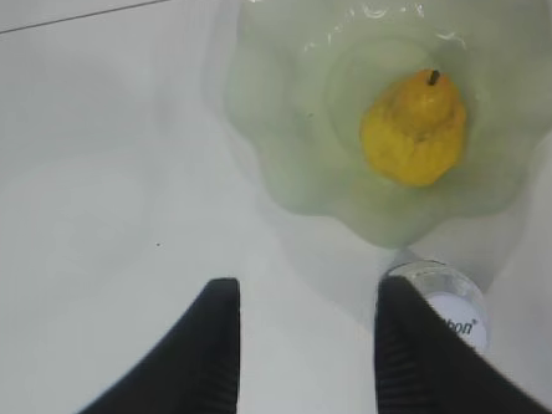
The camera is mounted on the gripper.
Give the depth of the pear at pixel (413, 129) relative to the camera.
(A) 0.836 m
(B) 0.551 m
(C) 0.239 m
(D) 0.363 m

D

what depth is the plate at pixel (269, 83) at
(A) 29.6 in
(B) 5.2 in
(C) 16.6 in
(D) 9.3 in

C

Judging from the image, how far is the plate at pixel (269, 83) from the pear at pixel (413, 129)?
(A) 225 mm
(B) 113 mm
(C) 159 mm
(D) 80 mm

B

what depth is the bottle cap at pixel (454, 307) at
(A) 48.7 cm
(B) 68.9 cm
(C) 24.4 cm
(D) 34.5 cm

C

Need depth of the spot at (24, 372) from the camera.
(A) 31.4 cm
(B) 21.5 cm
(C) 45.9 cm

C

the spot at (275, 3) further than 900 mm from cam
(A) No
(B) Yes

A

